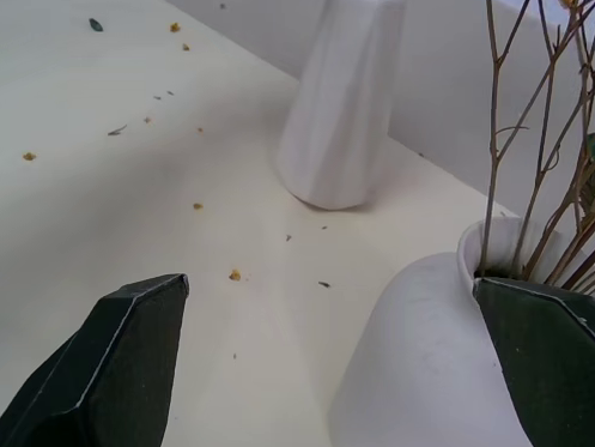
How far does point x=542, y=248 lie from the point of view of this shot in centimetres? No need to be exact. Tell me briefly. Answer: Roughly 17cm from the viewpoint.
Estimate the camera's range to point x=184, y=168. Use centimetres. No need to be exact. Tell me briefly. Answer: It's about 37cm away.
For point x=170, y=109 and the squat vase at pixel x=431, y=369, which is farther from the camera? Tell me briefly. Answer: I think point x=170, y=109.
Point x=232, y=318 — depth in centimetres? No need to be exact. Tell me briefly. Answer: Depth: 28cm.
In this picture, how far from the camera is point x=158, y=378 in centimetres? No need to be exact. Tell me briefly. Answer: Somewhere near 8cm.
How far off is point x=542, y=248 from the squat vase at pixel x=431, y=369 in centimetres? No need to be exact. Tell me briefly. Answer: Around 6cm.
